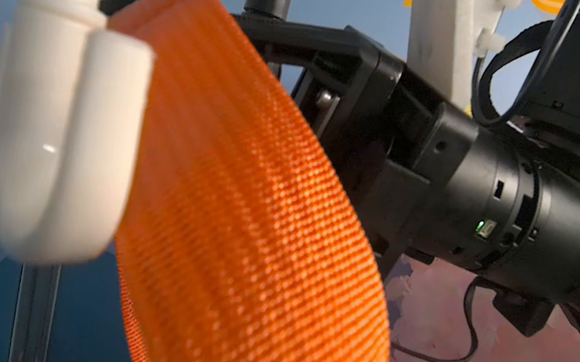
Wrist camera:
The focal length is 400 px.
### Along the viewing direction, how far away is the strap at (x=244, y=231)?
5.6 cm

### What's the camera depth reading for the white hook at (x=64, y=113)?
5.7 cm

### Judging from the image, how far is the white hook at (x=64, y=113) from the spot at pixel (x=454, y=125)?
10.0 cm

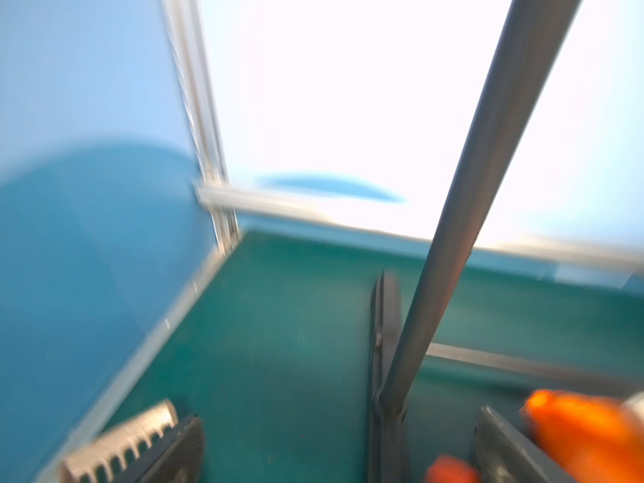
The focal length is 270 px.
### Along the viewing direction, how far away is the spot at pixel (x=327, y=391)?
29.5 cm

### What's the camera depth reading for the rack pole at (x=437, y=312)?
17.5 cm

### Judging from the image, how far is the rack pole at (x=437, y=312) from the spot at pixel (x=42, y=122)?
36.3 cm

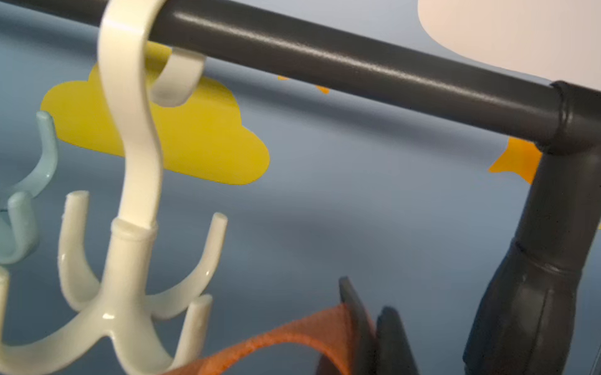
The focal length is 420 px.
### Along the viewing direction, how far away is the post at (x=530, y=302)?
14.6 cm

### What's the camera depth reading for the spot at pixel (x=585, y=66)?
42.4 cm

### Judging from the image, how far is the white hook at (x=115, y=313) from the post at (x=530, y=302)?
14.9 cm

